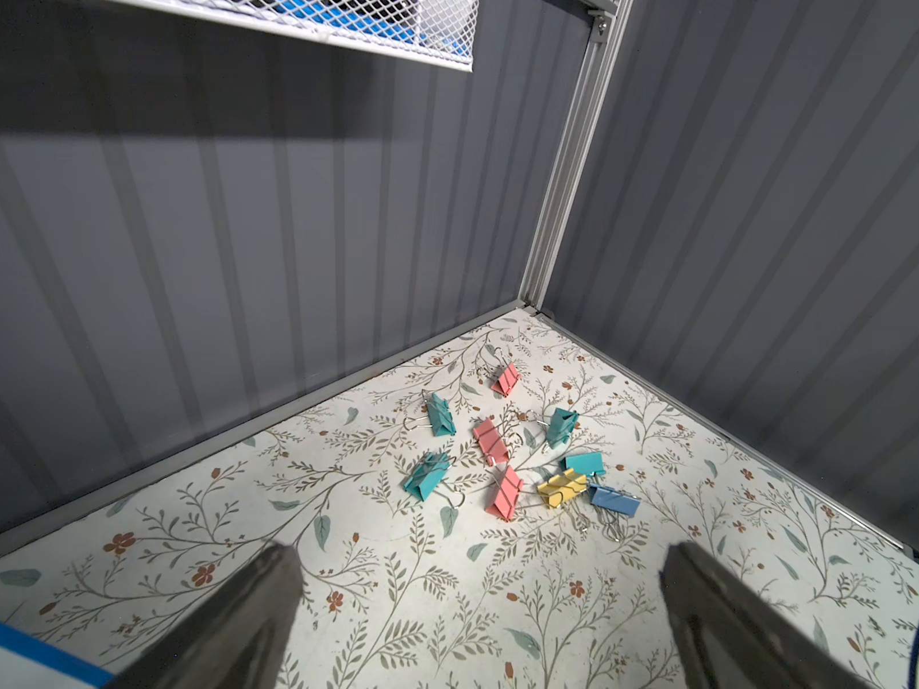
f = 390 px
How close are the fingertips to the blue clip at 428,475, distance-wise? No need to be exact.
I estimate 0.32 metres.
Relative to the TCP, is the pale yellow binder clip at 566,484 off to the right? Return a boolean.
true
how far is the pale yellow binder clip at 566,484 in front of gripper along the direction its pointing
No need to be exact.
0.24 metres from the fingertips.
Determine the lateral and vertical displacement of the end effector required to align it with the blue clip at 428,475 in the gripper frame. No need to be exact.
To line the gripper up with the blue clip at 428,475 in its own frame, it should move 0.05 metres left and 0.21 metres down.
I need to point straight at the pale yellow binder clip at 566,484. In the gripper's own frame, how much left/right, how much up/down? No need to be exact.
It's 0.10 metres right and 0.22 metres down in the gripper's frame.
